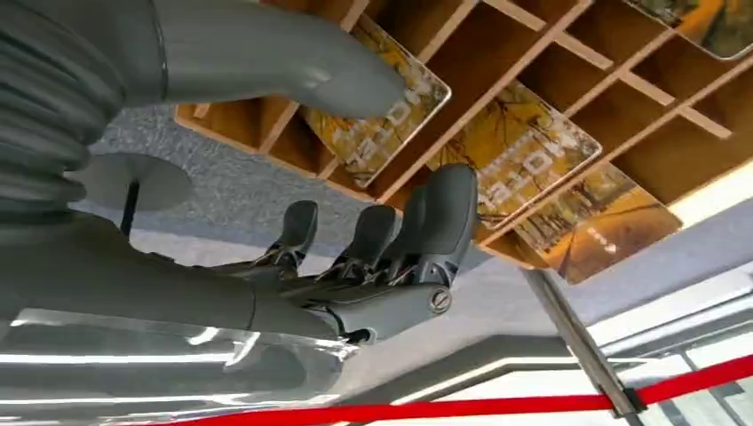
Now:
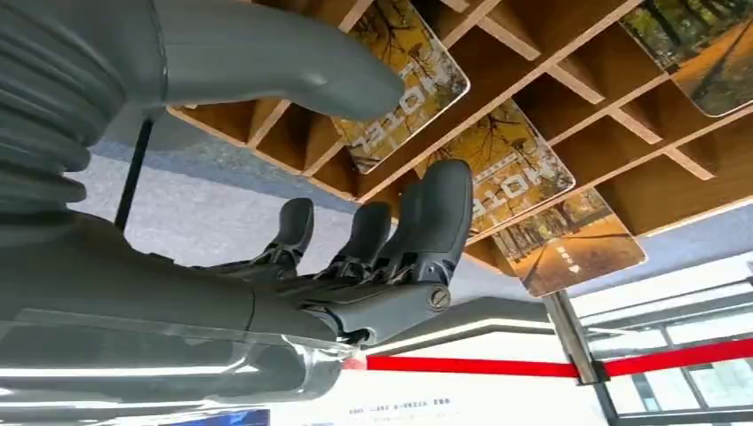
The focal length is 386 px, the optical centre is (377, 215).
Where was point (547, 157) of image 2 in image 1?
[566, 128]
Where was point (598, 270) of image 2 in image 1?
[635, 245]
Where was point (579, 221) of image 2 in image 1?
[604, 199]
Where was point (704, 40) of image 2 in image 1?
out of view
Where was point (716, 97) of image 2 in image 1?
[726, 40]
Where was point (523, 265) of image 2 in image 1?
[554, 254]
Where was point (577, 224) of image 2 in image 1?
[603, 201]
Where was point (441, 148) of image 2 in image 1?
[451, 140]
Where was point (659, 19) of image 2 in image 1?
out of view
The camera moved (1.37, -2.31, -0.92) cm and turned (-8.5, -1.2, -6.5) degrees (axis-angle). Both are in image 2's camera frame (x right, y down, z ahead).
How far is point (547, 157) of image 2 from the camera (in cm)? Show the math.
Match in image 1: (566, 128)
Lens distortion: small
With the camera's turn undone = (566, 128) rotated by (8.5, 1.2, 6.5) degrees = (597, 88)
Disparity in y = 88 − 157 = -69 px
Pixels from centre = 88 − 215 = -127 px
Depth = (focal length × move down − pixels from centre × move ahead) ÷ disparity = (386 × (-2.31) − (-127) × (-0.92)) ÷ (-69) = (-891.66 − 116.84) ÷ (-69) = -1008.5 ÷ (-69) = 14.6 cm
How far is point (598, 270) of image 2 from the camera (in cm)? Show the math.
Match in image 1: (635, 245)
Lens distortion: small
With the camera's turn undone = (635, 245) rotated by (8.5, 1.2, 6.5) degrees = (643, 218)
Disparity in y = 218 − 270 = -52 px
Pixels from centre = 218 − 215 = 3 px
Depth = (focal length × move down − pixels from centre × move ahead) ÷ disparity = (386 × (-2.31) − 3 × (-0.92)) ÷ (-52) = (-891.66 − (-2.76)) ÷ (-52) = -888.9 ÷ (-52) = 17.1 cm
